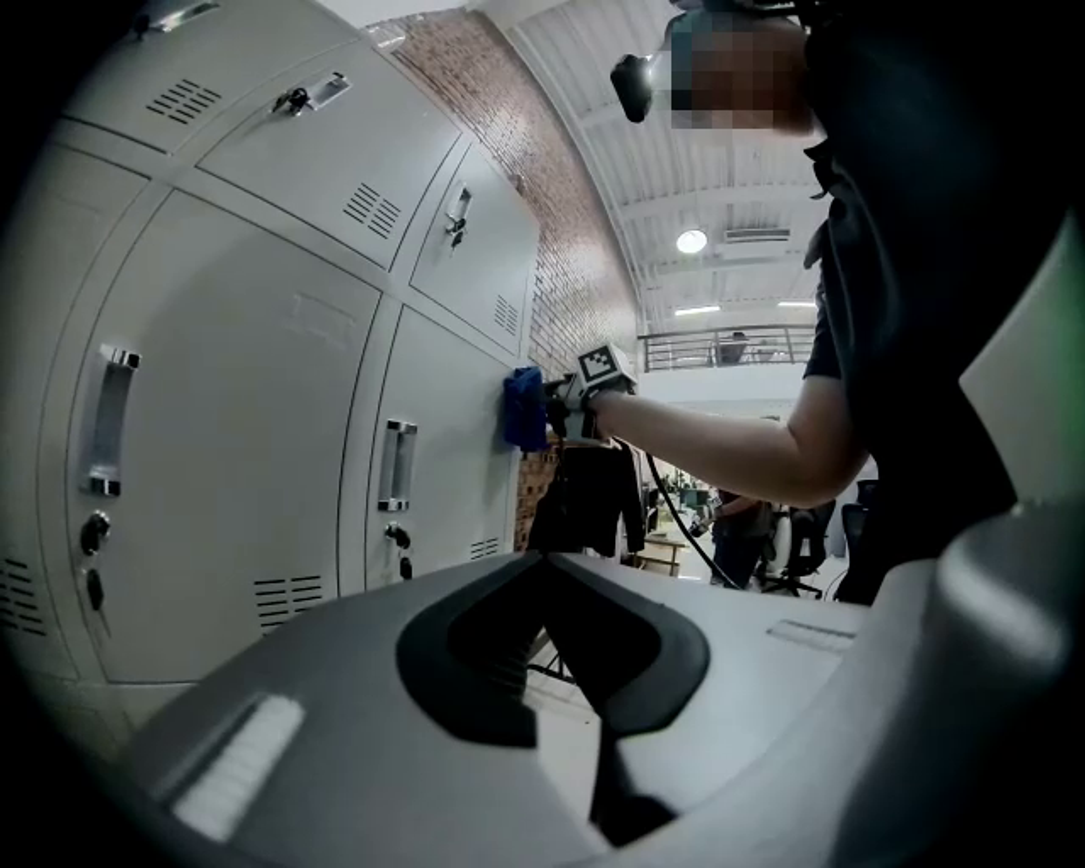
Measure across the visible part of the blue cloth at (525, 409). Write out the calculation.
Physical span ≈ 15.3 cm
Edge pixels: (525, 368), (525, 451)
Span in pixels = 451 − 368 = 83 px
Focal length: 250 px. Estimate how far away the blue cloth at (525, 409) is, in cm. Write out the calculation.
Distance from the camera = focal length × physical span / span in pixels = 250 × 15.3 / 83 = 46.1 cm
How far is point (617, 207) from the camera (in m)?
3.250
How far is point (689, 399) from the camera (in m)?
4.238
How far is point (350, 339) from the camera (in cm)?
22.5
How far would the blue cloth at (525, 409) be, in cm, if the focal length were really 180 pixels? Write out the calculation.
Distance from the camera = focal length × physical span / span in pixels = 180 × 15.3 / 83 = 33.2 cm
